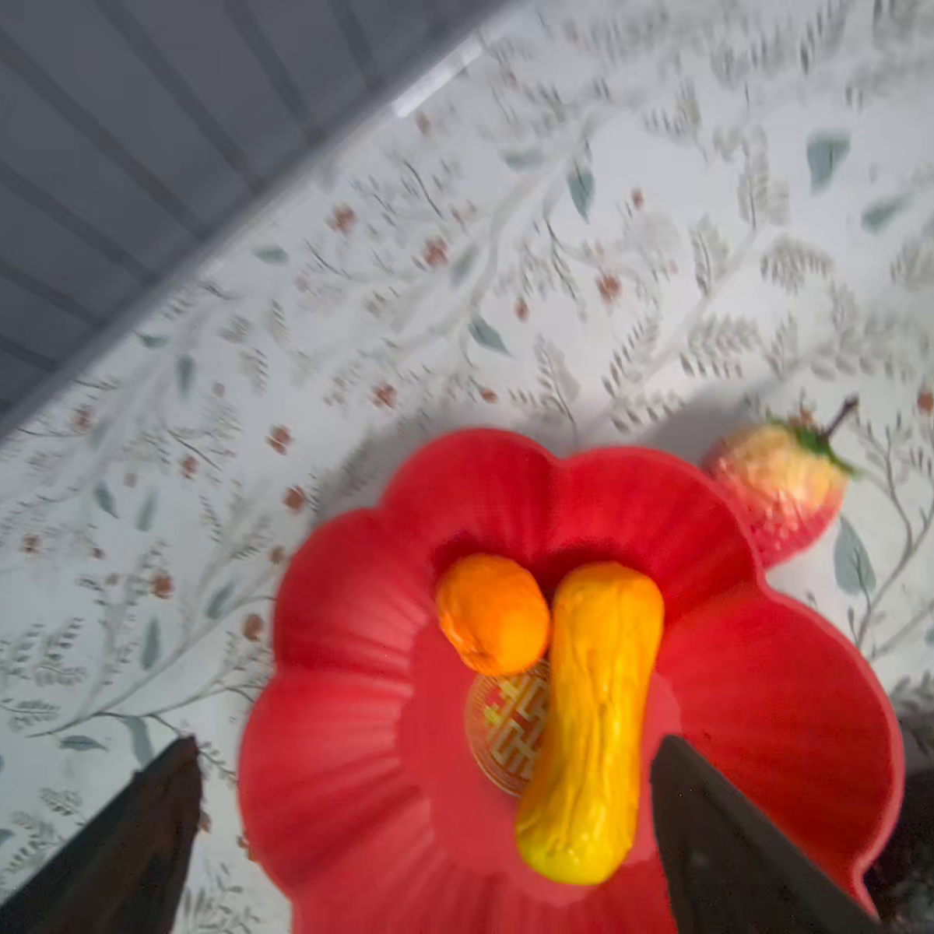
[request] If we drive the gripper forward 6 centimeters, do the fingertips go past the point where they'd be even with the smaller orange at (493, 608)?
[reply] No.
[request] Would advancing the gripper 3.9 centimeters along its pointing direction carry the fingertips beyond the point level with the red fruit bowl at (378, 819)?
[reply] No.
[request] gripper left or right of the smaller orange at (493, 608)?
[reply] left
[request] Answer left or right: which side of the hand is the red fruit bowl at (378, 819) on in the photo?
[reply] left
